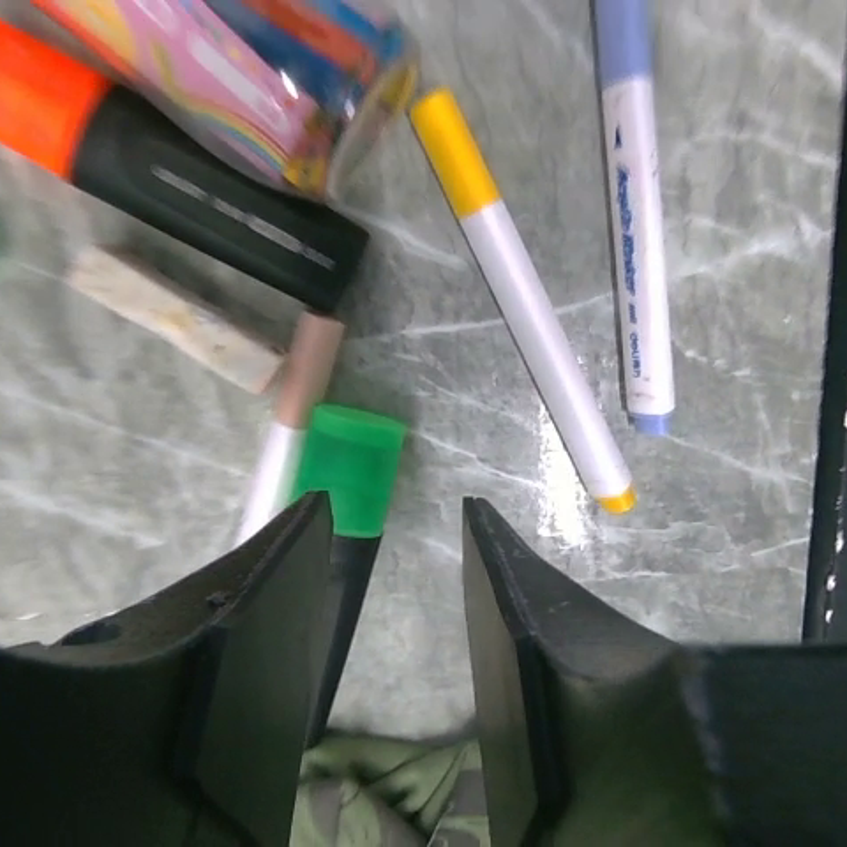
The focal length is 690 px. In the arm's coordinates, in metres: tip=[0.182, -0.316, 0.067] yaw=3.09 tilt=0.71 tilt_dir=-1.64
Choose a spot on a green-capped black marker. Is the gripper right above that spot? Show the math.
Green-capped black marker: pixel (350, 466)
Spot straight below the gripper: (400, 468)
Gap right in the image: about -0.013 m
Gap up in the image: about 0.002 m
Image right, in the arm's axes = (cos(yaw), sin(yaw)) = (cos(3.09), sin(3.09)) = (-0.999, 0.052)
Image up, in the arm's axes = (-sin(yaw), cos(yaw)) = (-0.052, -0.999)
Move = gap right * image right + gap up * image up = -0.013 * (-0.999, 0.052) + 0.002 * (-0.052, -0.999) = (0.013, -0.003) m
Goal = tip + move = (0.182, -0.316) + (0.013, -0.003) = (0.195, -0.319) m
Length of the move = sqrt(0.013^2 + (-0.003)^2) = 0.013 m
Lined up (within 0.02 m)? 0.013 < 0.02, so yes
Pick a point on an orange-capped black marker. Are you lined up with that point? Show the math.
Orange-capped black marker: pixel (163, 177)
Spot straight below the gripper: (400, 468)
Gap right in the image: about -0.058 m
Gap up in the image: about 0.074 m
Image right, in the arm's axes = (cos(yaw), sin(yaw)) = (cos(3.09), sin(3.09)) = (-0.999, 0.052)
Image up, in the arm's axes = (-sin(yaw), cos(yaw)) = (-0.052, -0.999)
Move = gap right * image right + gap up * image up = -0.058 * (-0.999, 0.052) + 0.074 * (-0.052, -0.999) = (0.054, -0.077) m
Goal = tip + move = (0.182, -0.316) + (0.054, -0.077) = (0.236, -0.393) m
Length of the move = sqrt(0.054^2 + (-0.077)^2) = 0.094 m
Lined up (within 0.02 m)? 0.094 >= 0.02, so no
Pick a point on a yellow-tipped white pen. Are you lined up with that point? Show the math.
Yellow-tipped white pen: pixel (523, 300)
Spot straight below the gripper: (400, 468)
Gap right in the image: about 0.033 m
Gap up in the image: about 0.045 m
Image right, in the arm's axes = (cos(yaw), sin(yaw)) = (cos(3.09), sin(3.09)) = (-0.999, 0.052)
Image up, in the arm's axes = (-sin(yaw), cos(yaw)) = (-0.052, -0.999)
Move = gap right * image right + gap up * image up = 0.033 * (-0.999, 0.052) + 0.045 * (-0.052, -0.999) = (-0.035, -0.043) m
Goal = tip + move = (0.182, -0.316) + (-0.035, -0.043) = (0.147, -0.359) m
Length of the move = sqrt((-0.035)^2 + (-0.043)^2) = 0.055 m
Lined up (within 0.02 m)? 0.055 >= 0.02, so no
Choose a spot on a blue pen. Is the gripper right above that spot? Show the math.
Blue pen: pixel (637, 212)
Spot straight below the gripper: (400, 468)
Gap right in the image: about 0.061 m
Gap up in the image: about 0.068 m
Image right, in the arm's axes = (cos(yaw), sin(yaw)) = (cos(3.09), sin(3.09)) = (-0.999, 0.052)
Image up, in the arm's axes = (-sin(yaw), cos(yaw)) = (-0.052, -0.999)
Move = gap right * image right + gap up * image up = 0.061 * (-0.999, 0.052) + 0.068 * (-0.052, -0.999) = (-0.064, -0.065) m
Goal = tip + move = (0.182, -0.316) + (-0.064, -0.065) = (0.118, -0.381) m
Length of the move = sqrt((-0.064)^2 + (-0.065)^2) = 0.091 m
Lined up (within 0.02 m)? 0.091 >= 0.02, so no
